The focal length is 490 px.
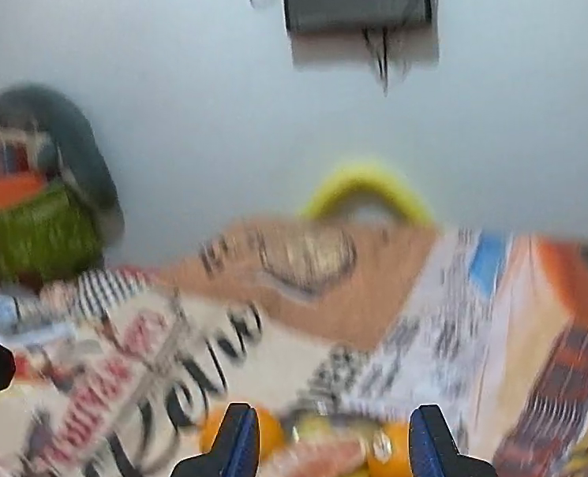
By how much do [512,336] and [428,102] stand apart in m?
0.967

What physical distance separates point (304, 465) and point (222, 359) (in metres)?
0.222

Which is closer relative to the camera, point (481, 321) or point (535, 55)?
point (481, 321)

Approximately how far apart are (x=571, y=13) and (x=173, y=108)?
1231mm

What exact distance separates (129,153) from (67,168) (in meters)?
0.226

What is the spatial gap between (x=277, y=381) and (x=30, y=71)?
1.734 metres

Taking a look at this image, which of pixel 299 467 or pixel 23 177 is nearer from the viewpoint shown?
pixel 299 467

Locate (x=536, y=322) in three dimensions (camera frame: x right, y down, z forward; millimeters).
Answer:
(265, 86, 483)

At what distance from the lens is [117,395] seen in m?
0.469

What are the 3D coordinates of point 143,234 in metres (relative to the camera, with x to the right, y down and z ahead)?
(-0.553, -0.023, 1.740)

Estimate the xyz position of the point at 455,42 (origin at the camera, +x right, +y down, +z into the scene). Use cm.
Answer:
(42.5, -54.9, 121.3)

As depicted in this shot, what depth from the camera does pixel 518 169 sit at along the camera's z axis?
128.2cm

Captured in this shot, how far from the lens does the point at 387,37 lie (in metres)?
1.265

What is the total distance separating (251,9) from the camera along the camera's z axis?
4.412ft

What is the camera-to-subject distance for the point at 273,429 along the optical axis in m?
0.345

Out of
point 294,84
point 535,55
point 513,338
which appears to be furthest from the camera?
point 294,84

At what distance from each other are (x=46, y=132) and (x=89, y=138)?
0.526 ft

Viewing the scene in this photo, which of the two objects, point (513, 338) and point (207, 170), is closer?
point (513, 338)

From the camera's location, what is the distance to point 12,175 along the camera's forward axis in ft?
4.697

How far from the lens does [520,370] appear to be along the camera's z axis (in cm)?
42.8

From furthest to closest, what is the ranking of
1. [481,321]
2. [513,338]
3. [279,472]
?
[481,321], [513,338], [279,472]

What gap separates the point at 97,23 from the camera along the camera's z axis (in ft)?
4.896

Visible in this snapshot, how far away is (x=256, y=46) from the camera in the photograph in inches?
54.44
